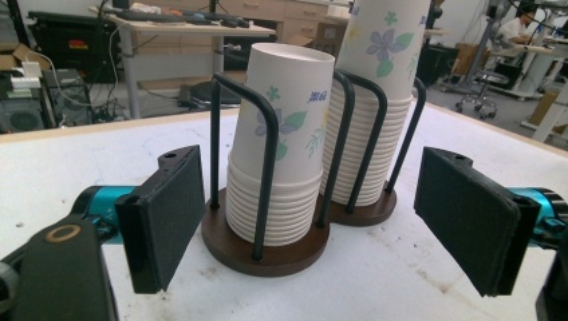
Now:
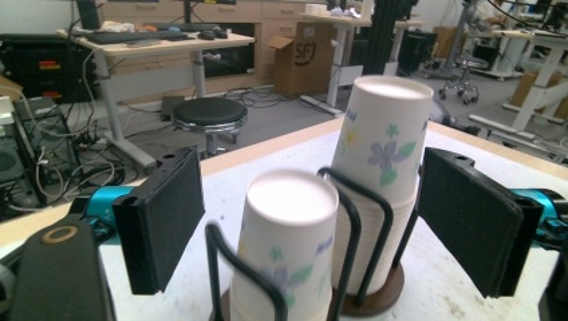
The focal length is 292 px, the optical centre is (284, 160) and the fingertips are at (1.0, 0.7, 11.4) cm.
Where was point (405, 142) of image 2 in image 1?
[403, 32]
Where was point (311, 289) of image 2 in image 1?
[303, 141]
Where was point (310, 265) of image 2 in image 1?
[303, 112]
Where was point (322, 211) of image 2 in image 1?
[319, 59]
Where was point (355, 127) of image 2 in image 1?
[357, 21]
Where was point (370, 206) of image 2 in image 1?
[366, 99]
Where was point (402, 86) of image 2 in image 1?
out of view
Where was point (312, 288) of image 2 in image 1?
[304, 141]
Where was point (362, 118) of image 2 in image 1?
[363, 10]
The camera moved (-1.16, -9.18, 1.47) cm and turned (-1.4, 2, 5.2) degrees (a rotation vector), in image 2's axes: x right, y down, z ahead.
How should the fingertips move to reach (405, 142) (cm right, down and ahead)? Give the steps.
Match in image 1: (403, 32)
Lens distortion: small
Without the rotation = (403, 32) rotated by (1.4, -2, -5.2) degrees = (380, 15)
Parallax in y = 15 - 142 = -127 px
Pixels from centre = 15 - 160 = -145 px
Depth = (focal length × move down - pixels from centre × move ahead) / parallax = (292 × (-9.18) - (-145) × 1.47) / (-127) = (-2680.56 - (-213.15)) / (-127) = -2467.41 / (-127) = 19.4 cm
Right of the camera = (x - centre x) × depth / focal length = (405 - 284) × 19.4 / 292 = 8.0 cm
Down from the camera = (y - centre y) × depth / focal length = (142 - 160) × 19.4 / 292 = -1.2 cm
Offset = (right, down, depth) - fingertips = (8.0, -1.2, 19.4) - (1.0, 0.7, 11.4) = (7.0, -1.9, 8.0) cm
Between the fingers? no
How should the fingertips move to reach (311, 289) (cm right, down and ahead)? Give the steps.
Match in image 1: (303, 141)
Lens distortion: small
Without the rotation = (303, 141) rotated by (1.4, -2, -5.2) degrees = (291, 133)
Parallax in y = 133 - 289 = -156 px
Pixels from centre = 133 - 160 = -27 px
Depth = (focal length × move down - pixels from centre × move ahead) / parallax = (292 × (-9.18) - (-27) × 1.47) / (-156) = (-2680.56 - (-39.69)) / (-156) = -2640.87 / (-156) = 16.9 cm
Right of the camera = (x - centre x) × depth / focal length = (311 - 284) × 16.9 / 292 = 1.6 cm
Down from the camera = (y - centre y) × depth / focal length = (289 - 160) × 16.9 / 292 = 7.5 cm
Offset = (right, down, depth) - fingertips = (1.6, 7.5, 16.9) - (1.0, 0.7, 11.4) = (0.6, 6.8, 5.5) cm
Between the fingers? no
